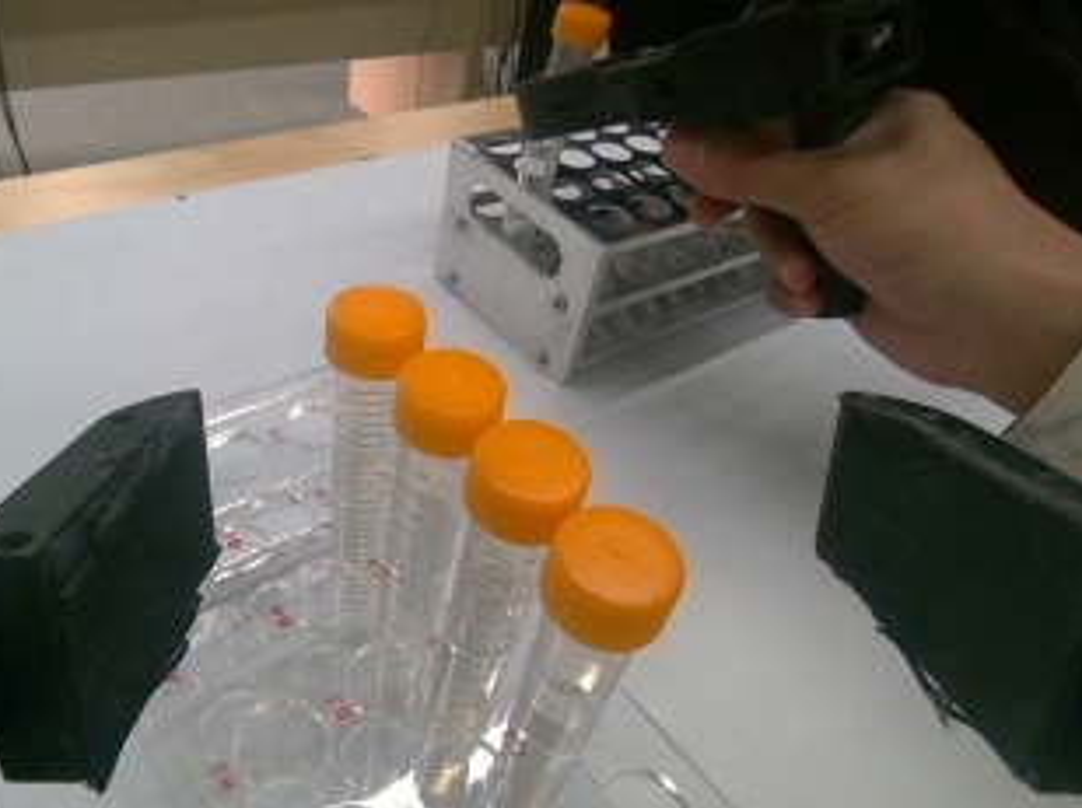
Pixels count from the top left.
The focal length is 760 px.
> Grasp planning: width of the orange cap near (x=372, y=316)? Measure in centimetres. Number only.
1.9
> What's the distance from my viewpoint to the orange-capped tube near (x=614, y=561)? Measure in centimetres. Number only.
11.5
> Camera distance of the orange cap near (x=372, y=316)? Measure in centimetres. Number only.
15.5
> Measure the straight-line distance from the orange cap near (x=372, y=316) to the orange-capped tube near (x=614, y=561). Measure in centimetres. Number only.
7.1
